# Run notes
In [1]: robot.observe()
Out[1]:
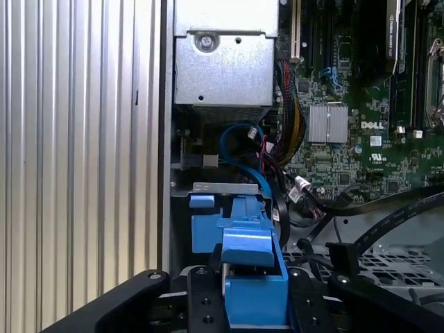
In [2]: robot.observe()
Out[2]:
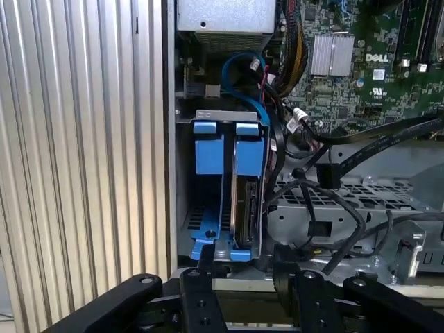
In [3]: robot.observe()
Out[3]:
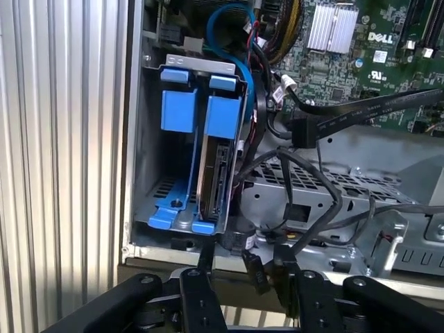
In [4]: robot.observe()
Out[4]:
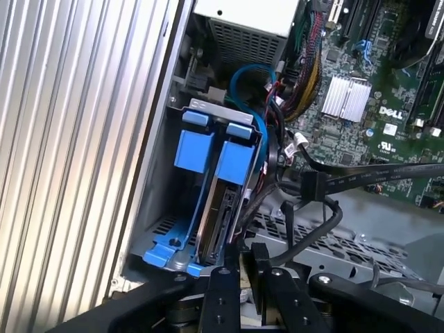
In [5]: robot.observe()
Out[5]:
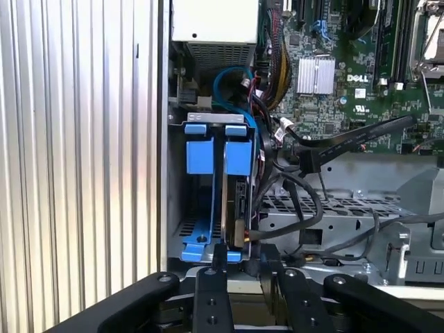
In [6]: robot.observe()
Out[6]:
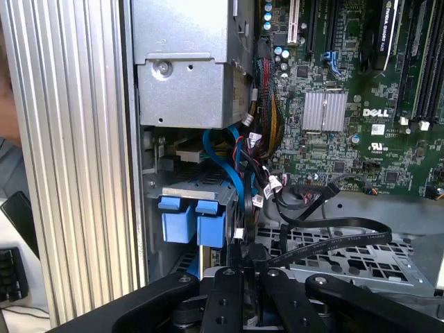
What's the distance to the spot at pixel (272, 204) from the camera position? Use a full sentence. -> The distance between the lens and the spot at pixel (272, 204) is 36.1 centimeters.
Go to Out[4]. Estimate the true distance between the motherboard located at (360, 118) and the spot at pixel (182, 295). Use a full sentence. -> The straight-line distance between the motherboard located at (360, 118) and the spot at pixel (182, 295) is 28.5 centimeters.
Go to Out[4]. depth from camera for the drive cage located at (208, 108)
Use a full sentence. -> The drive cage located at (208, 108) lies at roughly 18.5 centimeters from the camera.
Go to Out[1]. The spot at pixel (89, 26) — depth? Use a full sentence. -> The spot at pixel (89, 26) is at a depth of 33.9 centimeters.
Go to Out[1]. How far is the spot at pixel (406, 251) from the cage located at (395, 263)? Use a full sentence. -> The distance of the spot at pixel (406, 251) from the cage located at (395, 263) is about 5.2 centimeters.
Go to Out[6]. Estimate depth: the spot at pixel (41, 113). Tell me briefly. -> The depth of the spot at pixel (41, 113) is 40.8 centimeters.
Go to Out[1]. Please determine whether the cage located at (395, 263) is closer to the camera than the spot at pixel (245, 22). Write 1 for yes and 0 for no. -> 0
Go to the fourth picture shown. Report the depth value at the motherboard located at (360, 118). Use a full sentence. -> Along the camera's viewing axis, the motherboard located at (360, 118) is 30.6 centimeters out.
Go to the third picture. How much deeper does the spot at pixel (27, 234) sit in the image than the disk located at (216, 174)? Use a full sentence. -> The spot at pixel (27, 234) is farther from the camera than the disk located at (216, 174) by 18.8 centimeters.
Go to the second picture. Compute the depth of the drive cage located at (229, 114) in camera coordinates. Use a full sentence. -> In camera coordinates, the drive cage located at (229, 114) has a depth of 19.8 centimeters.
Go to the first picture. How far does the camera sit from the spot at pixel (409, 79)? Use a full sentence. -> Judging by eye, the spot at pixel (409, 79) is 28.8 centimeters from the camera.
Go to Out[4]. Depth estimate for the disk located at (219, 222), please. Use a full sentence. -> Looking through the camera, the disk located at (219, 222) is about 19.8 centimeters away.
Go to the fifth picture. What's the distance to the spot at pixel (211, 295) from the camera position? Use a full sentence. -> The distance from the camera to the spot at pixel (211, 295) is 9.6 centimeters.
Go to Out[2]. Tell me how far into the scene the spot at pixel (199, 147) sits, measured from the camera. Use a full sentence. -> The spot at pixel (199, 147) is at a depth of 20.3 centimeters.
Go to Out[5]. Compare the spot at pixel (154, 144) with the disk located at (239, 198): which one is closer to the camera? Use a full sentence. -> Looking at the spot at pixel (154, 144) and the disk located at (239, 198), what sits nearer the lens is the disk located at (239, 198).
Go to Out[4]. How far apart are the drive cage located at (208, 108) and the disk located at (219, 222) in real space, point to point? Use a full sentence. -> The straight-line distance between the drive cage located at (208, 108) and the disk located at (219, 222) is 8.1 centimeters.
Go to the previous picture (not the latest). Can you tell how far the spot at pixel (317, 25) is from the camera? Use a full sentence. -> The picture puts the spot at pixel (317, 25) at a depth of 31.6 centimeters.
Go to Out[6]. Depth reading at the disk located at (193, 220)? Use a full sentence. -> The disk located at (193, 220) has a depth from the camera of 23.4 centimeters.
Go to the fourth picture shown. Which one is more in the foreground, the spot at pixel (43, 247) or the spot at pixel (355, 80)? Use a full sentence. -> Checking the spot at pixel (43, 247) against the spot at pixel (355, 80), the one with less depth is the spot at pixel (355, 80).
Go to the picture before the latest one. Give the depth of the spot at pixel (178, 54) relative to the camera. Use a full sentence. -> Judging by eye, the spot at pixel (178, 54) is 22.1 centimeters from the camera.
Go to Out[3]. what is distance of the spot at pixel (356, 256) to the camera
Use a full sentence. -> Relative to the camera, the spot at pixel (356, 256) sits at a depth of 23.5 centimeters.
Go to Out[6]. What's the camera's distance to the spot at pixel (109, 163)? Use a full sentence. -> Seen from the camera, the spot at pixel (109, 163) lies at a depth of 40.6 centimeters.
